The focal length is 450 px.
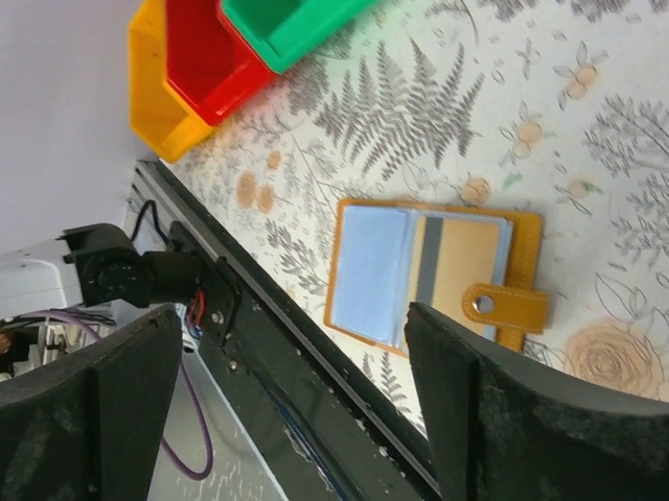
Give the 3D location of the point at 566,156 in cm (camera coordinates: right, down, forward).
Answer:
(11.9, -4.9, 24.5)

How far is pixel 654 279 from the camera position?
0.215 m

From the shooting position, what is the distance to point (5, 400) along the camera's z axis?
6.6 cm

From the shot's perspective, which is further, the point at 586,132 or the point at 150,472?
the point at 586,132

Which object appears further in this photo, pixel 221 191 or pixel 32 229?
pixel 32 229

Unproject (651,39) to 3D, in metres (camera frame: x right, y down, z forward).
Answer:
(0.145, -0.097, 0.220)

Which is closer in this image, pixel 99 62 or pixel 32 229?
pixel 99 62

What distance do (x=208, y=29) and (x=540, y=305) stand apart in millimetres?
438

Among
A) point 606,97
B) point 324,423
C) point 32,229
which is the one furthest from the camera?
point 32,229

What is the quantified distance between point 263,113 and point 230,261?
0.164 m

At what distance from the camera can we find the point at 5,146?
0.608 m

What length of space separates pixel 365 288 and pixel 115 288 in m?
0.269

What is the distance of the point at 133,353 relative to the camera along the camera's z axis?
0.100 metres

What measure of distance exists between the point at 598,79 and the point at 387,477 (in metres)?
0.276

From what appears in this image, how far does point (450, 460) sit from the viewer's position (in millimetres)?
109

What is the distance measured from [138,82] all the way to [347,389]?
44.4 centimetres

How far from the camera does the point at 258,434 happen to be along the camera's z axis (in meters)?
0.433

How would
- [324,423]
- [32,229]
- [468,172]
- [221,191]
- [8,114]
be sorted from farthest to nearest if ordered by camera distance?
[32,229], [8,114], [221,191], [324,423], [468,172]

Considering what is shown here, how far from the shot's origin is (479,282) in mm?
264

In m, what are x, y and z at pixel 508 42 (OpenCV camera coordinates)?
(0.100, -0.121, 0.271)

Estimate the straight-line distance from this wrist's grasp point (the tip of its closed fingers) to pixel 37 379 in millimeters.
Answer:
81

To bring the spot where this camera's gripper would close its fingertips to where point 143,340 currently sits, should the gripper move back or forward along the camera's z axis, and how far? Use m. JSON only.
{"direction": "back", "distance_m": 0.041}

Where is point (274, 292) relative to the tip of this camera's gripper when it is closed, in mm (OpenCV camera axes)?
(-45, 21, 289)

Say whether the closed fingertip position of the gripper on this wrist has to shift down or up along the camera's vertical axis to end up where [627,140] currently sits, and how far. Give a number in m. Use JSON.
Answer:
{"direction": "up", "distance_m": 0.072}

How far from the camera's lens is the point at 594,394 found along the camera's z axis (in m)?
0.078

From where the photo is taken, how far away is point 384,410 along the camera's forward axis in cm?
33.3

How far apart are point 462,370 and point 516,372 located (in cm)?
1.3
